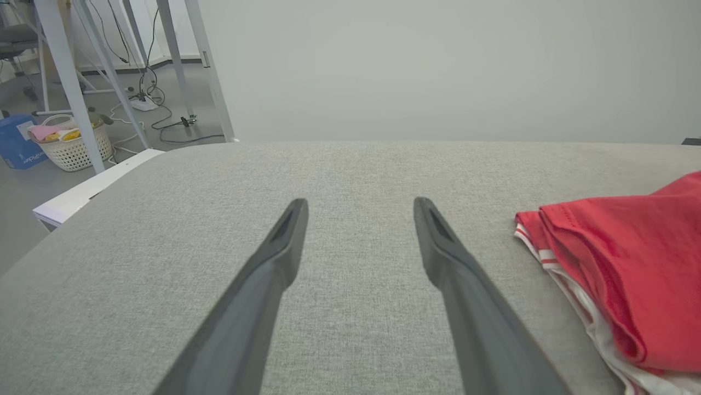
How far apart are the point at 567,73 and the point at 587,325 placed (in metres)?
0.578

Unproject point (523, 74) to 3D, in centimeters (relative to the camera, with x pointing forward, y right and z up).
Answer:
(55.3, 36.6, 24.1)

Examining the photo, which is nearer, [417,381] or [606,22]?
[417,381]

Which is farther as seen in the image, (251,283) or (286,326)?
(286,326)

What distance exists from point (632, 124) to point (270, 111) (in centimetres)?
86.1

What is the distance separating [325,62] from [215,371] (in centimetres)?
61.2

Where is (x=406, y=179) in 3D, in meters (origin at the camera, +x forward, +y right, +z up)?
(0.320, 0.067, 0.012)

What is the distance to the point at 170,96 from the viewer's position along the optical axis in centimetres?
188.7

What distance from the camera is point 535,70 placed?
1.791 feet

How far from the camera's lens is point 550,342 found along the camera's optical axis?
0.560ft

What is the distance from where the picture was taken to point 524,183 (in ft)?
1.010

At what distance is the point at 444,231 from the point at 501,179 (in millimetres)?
272

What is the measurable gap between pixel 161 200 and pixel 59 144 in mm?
1208

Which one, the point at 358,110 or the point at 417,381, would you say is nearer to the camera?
the point at 417,381

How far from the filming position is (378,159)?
36.5 centimetres

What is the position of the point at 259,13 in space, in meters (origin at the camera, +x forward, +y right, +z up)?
(0.532, -0.182, 0.354)

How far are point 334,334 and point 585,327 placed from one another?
173 millimetres

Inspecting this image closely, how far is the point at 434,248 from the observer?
3.41 inches

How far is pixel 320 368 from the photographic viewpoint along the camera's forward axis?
0.544 ft

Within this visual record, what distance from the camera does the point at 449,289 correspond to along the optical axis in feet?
0.259

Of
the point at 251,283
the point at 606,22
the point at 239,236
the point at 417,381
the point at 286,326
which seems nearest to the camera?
the point at 251,283

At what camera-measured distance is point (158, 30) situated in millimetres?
2314

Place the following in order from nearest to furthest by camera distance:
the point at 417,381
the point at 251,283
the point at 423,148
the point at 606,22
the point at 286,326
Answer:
1. the point at 251,283
2. the point at 417,381
3. the point at 286,326
4. the point at 423,148
5. the point at 606,22
